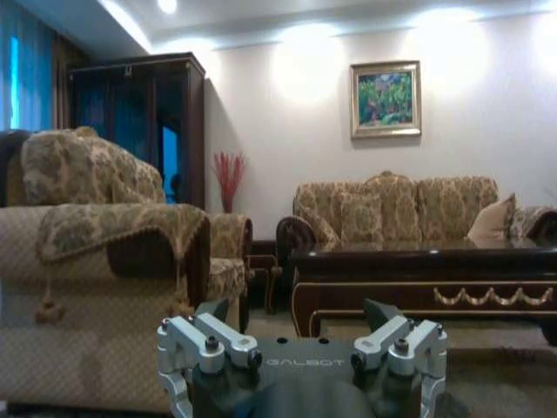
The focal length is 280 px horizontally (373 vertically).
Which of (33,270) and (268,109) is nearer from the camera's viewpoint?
(33,270)

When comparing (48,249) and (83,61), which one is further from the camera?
(83,61)

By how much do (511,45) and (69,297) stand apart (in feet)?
13.97

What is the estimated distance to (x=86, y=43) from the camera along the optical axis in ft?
11.23

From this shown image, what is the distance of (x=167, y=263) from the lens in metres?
1.03

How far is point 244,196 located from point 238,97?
3.001 ft

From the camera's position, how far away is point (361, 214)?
2.76 meters

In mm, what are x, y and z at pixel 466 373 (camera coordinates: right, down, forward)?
(957, 641, 1441)

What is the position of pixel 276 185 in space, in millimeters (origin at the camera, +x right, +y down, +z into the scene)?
(-79, -219, 3346)

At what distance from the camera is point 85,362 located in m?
1.14

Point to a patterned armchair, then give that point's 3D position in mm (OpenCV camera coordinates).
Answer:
[96,287], at (-782, 247, 1159)

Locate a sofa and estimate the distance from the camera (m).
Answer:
[409,209], 2.854 m

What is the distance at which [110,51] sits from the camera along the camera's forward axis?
3.54 m

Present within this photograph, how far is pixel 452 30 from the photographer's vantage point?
317.3cm

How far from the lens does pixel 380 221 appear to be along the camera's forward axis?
2810mm

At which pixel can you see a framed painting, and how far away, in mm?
(385, 97), 3229 mm

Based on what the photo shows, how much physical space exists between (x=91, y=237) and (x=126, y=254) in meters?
0.15

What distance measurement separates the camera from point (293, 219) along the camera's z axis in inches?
94.90

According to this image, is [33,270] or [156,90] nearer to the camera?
[33,270]

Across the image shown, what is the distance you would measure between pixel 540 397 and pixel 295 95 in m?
2.88
